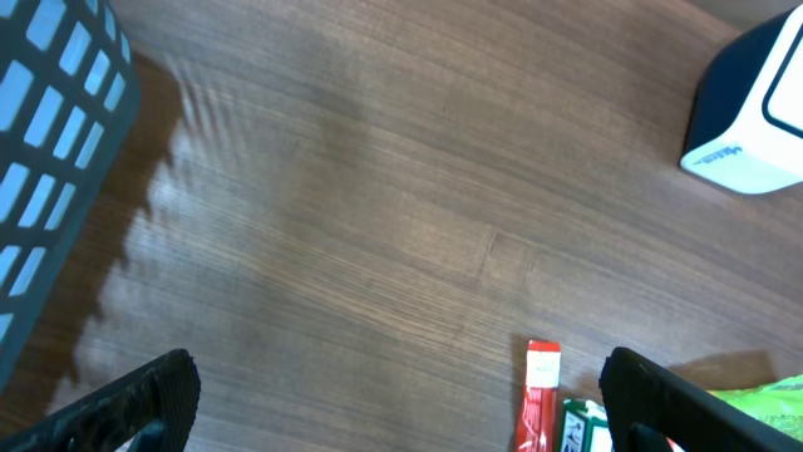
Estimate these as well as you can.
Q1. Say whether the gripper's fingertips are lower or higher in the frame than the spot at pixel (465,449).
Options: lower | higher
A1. higher

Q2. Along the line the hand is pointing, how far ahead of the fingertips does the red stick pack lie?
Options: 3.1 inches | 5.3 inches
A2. 5.3 inches

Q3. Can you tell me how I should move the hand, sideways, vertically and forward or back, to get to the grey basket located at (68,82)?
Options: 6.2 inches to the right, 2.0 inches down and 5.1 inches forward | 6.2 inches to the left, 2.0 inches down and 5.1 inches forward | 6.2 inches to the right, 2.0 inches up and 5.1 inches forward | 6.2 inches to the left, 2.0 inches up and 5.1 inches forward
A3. 6.2 inches to the left, 2.0 inches up and 5.1 inches forward

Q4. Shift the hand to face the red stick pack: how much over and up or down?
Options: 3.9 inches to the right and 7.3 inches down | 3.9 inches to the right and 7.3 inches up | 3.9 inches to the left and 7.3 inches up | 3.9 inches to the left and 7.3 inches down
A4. 3.9 inches to the right and 7.3 inches down

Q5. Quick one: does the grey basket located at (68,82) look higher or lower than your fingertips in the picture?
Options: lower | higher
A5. higher

